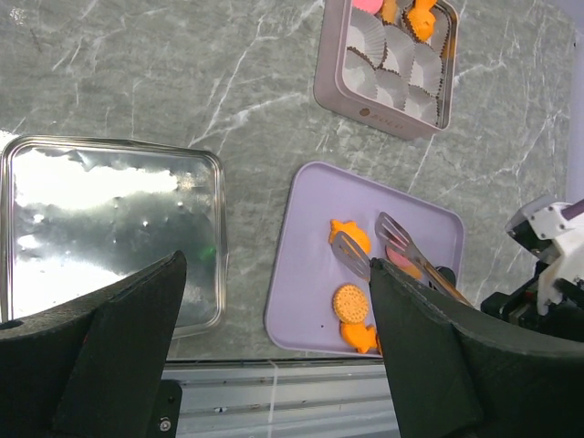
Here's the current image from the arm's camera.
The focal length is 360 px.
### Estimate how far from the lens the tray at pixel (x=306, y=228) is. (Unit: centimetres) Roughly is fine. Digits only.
43

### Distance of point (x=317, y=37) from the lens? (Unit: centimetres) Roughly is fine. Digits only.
44

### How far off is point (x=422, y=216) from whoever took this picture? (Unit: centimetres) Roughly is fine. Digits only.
52

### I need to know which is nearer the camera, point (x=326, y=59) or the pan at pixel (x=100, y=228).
pan at pixel (x=100, y=228)

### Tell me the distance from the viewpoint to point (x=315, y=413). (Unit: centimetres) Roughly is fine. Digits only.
43

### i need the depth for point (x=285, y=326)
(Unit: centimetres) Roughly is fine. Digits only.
41

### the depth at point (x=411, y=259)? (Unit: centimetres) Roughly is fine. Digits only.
47

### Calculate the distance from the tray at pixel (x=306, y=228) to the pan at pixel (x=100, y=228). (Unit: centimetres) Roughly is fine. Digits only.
22

